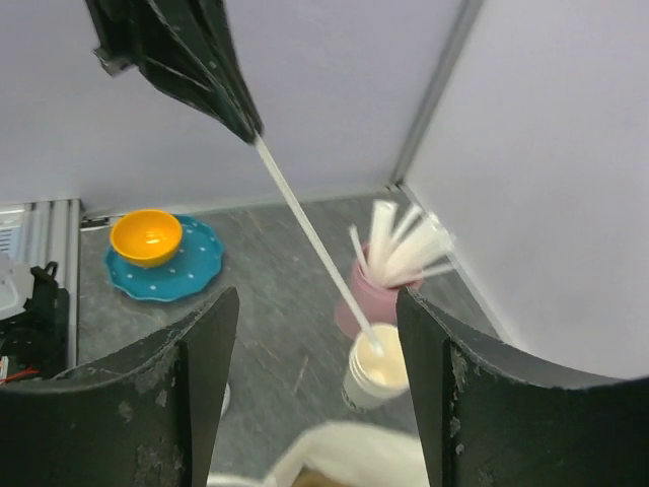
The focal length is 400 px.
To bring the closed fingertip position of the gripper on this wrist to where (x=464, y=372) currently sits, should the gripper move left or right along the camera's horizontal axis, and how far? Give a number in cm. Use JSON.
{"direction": "right", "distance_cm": 3.2}

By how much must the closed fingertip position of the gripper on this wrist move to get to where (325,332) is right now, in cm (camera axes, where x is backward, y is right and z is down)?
(-53.5, 0.6, 13.1)

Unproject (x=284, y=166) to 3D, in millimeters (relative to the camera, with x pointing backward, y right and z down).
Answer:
(-886, -85, -173)

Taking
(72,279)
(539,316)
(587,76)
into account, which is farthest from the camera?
(539,316)

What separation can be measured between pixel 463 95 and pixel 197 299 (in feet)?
2.12

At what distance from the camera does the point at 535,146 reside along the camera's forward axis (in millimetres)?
662

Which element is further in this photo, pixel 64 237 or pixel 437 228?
pixel 64 237

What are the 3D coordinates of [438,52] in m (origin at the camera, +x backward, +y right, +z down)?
(-0.787, 0.232, -0.384)

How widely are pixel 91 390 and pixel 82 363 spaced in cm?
62.2

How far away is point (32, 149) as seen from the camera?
0.67 meters

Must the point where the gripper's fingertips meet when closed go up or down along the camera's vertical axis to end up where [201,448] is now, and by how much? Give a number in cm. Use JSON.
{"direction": "down", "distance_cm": 3.4}

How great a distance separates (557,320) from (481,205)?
10.04 inches

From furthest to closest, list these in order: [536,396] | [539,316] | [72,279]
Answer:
[539,316] → [72,279] → [536,396]

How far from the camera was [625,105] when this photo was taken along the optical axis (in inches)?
20.91

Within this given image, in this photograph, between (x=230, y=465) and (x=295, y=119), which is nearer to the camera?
(x=230, y=465)

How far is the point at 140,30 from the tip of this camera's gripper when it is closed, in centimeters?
19.2

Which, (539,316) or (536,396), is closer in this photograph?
(536,396)

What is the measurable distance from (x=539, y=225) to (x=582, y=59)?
0.26 m

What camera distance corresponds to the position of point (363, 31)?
70.4cm

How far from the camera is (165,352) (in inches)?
3.44

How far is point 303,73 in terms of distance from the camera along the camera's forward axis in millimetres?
728

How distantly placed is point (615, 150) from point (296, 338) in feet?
1.80

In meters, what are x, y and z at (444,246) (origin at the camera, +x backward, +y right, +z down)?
(-0.575, 0.177, 0.002)

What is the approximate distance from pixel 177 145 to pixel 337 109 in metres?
0.32

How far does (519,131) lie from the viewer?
68.7cm

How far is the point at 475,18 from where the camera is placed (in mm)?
735

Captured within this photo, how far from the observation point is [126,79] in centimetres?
63.2
